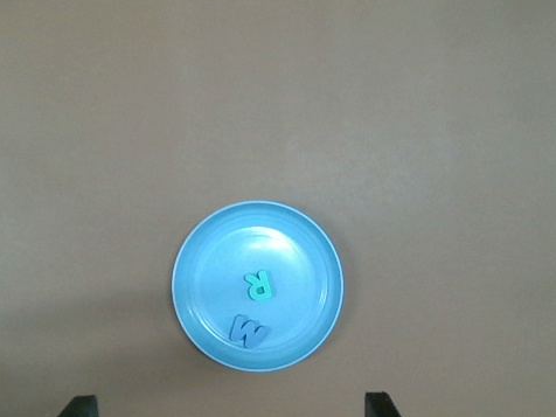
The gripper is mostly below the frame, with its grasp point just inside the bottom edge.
> Give me the fingertip distance to the blue plate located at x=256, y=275. I need it in centimetres.
37.6 centimeters
